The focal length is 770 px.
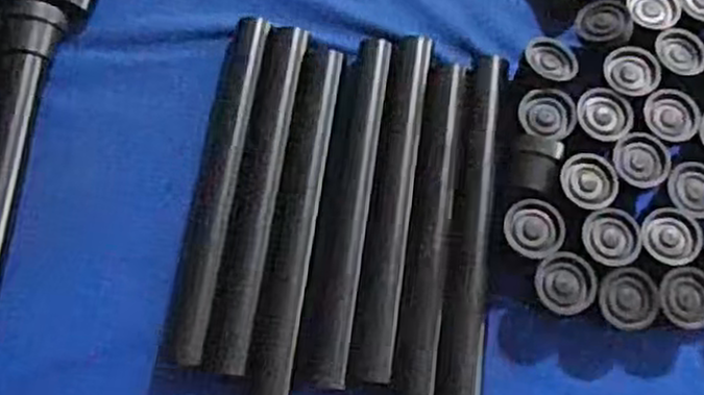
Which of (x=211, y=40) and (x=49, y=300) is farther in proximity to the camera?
(x=211, y=40)

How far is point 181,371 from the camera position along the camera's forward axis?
43.4 cm

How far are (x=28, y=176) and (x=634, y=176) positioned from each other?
0.363m

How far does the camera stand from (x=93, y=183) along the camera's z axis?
1.536 feet

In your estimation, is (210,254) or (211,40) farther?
(211,40)

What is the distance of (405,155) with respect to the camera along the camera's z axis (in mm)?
475

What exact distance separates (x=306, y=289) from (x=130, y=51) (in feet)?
0.631

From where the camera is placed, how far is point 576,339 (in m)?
0.448

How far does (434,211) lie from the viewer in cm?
46.2

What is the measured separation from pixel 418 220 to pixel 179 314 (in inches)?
5.85

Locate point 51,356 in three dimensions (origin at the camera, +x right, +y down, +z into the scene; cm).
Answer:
(-16.7, 8.9, 43.7)

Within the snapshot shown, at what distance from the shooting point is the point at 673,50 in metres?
0.485

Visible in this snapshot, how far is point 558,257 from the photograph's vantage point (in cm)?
44.5

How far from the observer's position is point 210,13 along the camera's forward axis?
0.509 m

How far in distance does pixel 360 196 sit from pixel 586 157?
140 millimetres

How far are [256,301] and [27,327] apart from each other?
0.128 metres

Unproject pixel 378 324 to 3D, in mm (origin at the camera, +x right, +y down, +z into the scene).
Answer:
(15, 73, 440)

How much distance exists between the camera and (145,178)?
0.473 meters

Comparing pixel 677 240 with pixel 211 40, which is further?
pixel 211 40

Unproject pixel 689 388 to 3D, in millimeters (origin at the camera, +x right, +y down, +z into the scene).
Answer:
(198, 112, 446)

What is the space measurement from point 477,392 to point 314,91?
207 millimetres
